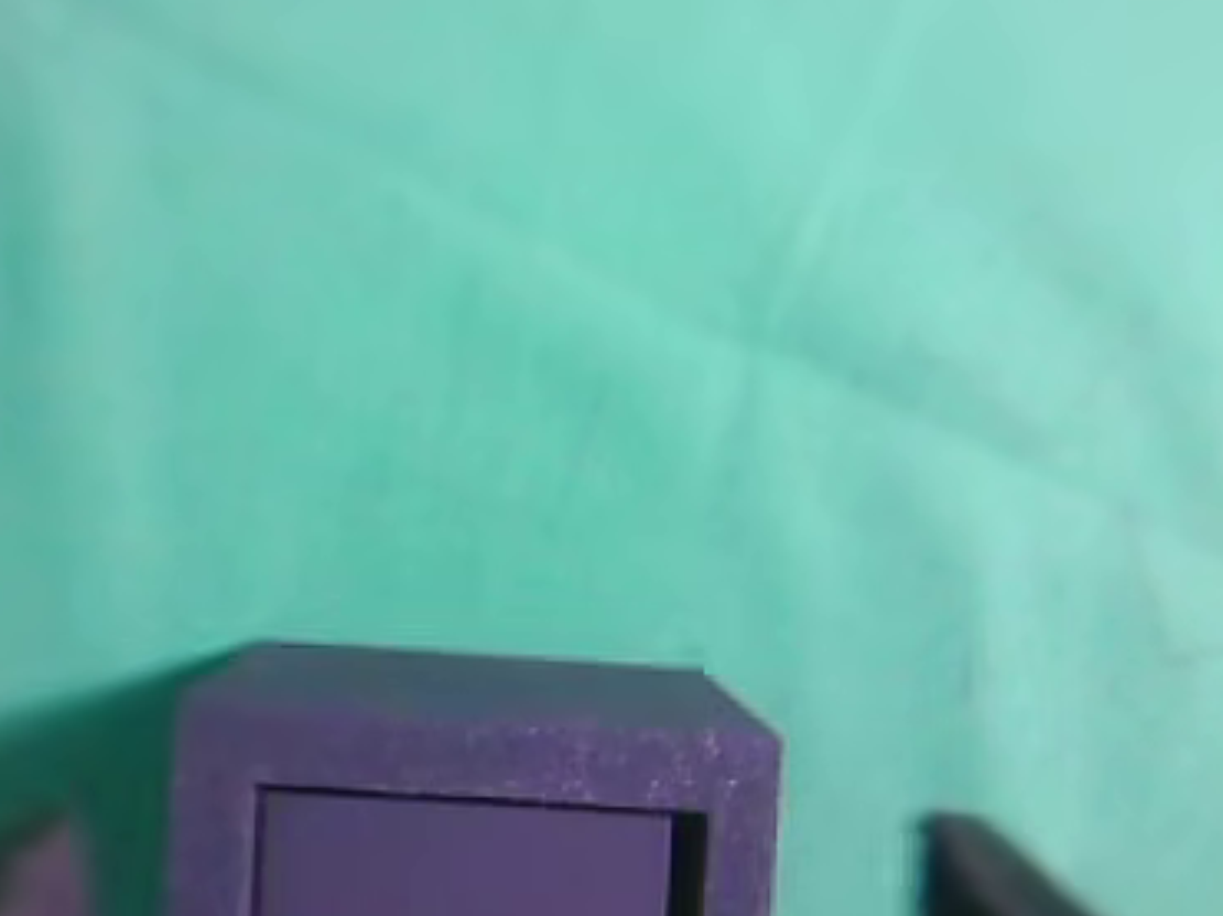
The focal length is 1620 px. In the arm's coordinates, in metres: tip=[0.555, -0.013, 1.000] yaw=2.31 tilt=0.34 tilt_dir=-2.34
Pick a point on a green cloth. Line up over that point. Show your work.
Green cloth: pixel (884, 219)
Where the gripper would land: (488, 511)
Gap right in the image: about 0.071 m
Gap up in the image: about 0.051 m
Image right, in the arm's axes = (cos(yaw), sin(yaw)) = (cos(2.31), sin(2.31)) = (-0.674, 0.739)
Image up, in the arm's axes = (-sin(yaw), cos(yaw)) = (-0.739, -0.674)
Move = gap right * image right + gap up * image up = 0.071 * (-0.674, 0.739) + 0.051 * (-0.739, -0.674) = (-0.086, 0.018) m
New position = tip + move = (0.555, -0.013) + (-0.086, 0.018) = (0.469, 0.005) m
Distance to move = sqrt((-0.086)^2 + 0.018^2) = 0.088 m
Lined up to begin with (within 0.02 m)? 0.088 >= 0.02, so no
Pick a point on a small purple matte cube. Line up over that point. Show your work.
Small purple matte cube: pixel (474, 881)
Where the gripper would land: (488, 511)
Gap right in the image: about -0.002 m
Gap up in the image: about -0.041 m
Image right, in the arm's axes = (cos(yaw), sin(yaw)) = (cos(2.31), sin(2.31)) = (-0.674, 0.739)
Image up, in the arm's axes = (-sin(yaw), cos(yaw)) = (-0.739, -0.674)
Move = gap right * image right + gap up * image up = -0.002 * (-0.674, 0.739) + (-0.041) * (-0.739, -0.674) = (0.032, 0.026) m
New position = tip + move = (0.555, -0.013) + (0.032, 0.026) = (0.587, 0.013) m
Distance to move = sqrt(0.032^2 + 0.026^2) = 0.041 m
Lined up to begin with (within 0.02 m)? 0.041 >= 0.02, so no
